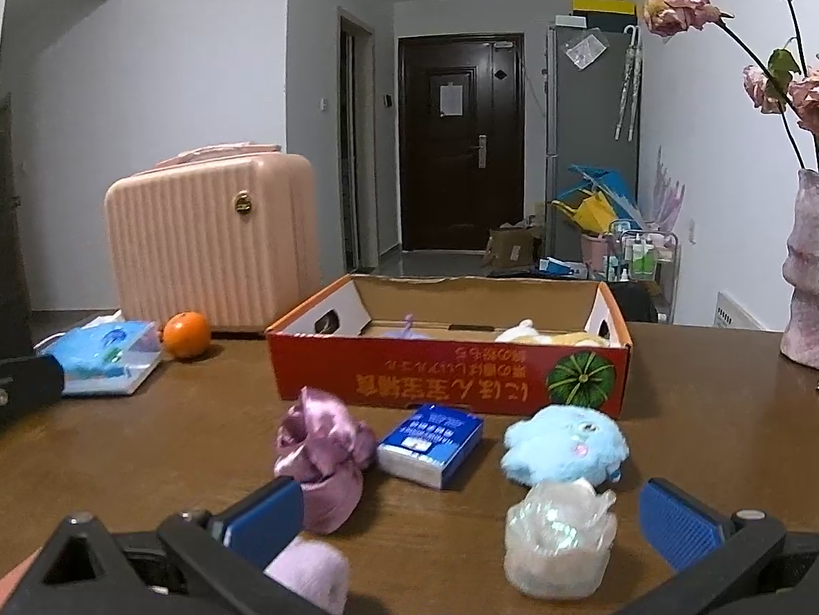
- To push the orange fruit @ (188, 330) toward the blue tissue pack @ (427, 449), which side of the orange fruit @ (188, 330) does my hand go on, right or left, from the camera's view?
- left
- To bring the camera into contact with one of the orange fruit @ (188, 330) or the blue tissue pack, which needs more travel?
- the orange fruit
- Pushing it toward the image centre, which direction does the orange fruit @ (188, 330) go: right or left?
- right
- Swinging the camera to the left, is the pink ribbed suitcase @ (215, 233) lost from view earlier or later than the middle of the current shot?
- later
